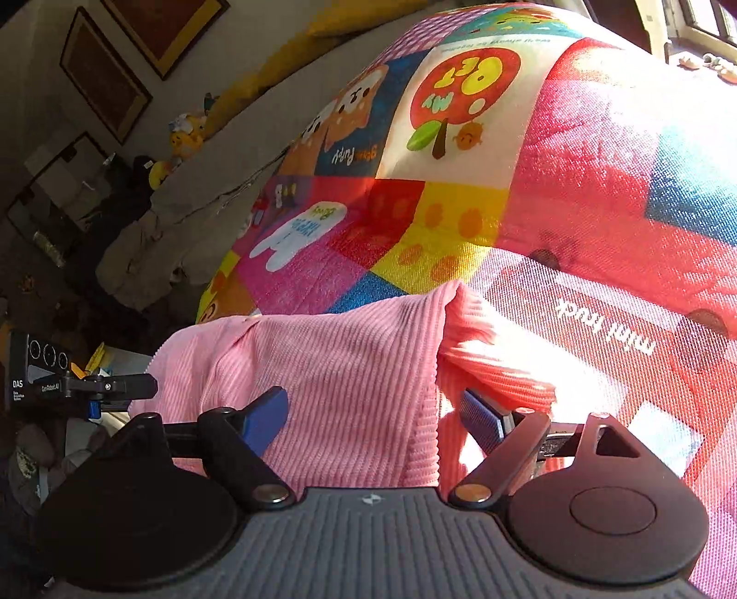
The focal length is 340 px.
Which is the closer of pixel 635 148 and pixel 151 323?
pixel 635 148

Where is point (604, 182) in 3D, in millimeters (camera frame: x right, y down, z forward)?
(129, -72, 150)

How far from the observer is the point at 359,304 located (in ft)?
0.89

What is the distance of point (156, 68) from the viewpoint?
4.246ft

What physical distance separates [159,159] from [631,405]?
2614mm

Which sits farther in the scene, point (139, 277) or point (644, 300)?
point (139, 277)

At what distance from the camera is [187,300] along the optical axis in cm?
134.7

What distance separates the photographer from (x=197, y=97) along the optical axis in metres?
1.41

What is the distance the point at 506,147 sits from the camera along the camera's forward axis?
0.21 meters

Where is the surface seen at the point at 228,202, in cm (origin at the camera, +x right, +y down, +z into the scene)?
(-58.9, -44.8, 126.9)

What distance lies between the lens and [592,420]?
0.272 ft

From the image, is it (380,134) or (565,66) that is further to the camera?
(380,134)

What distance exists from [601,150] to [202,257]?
3.769 feet

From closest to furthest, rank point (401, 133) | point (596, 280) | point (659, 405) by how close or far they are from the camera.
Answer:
point (659, 405)
point (596, 280)
point (401, 133)

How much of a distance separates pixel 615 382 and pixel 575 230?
0.293ft

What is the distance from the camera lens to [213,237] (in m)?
1.09

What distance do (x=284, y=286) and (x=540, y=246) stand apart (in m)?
0.26

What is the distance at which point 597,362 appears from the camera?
13.3 cm

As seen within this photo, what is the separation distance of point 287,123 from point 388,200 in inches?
45.30

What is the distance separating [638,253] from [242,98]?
1.54m

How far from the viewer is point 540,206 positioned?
0.19 m

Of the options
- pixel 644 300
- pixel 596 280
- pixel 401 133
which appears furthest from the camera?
pixel 401 133

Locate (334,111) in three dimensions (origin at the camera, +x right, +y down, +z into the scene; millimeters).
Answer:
(-63, -331, 497)
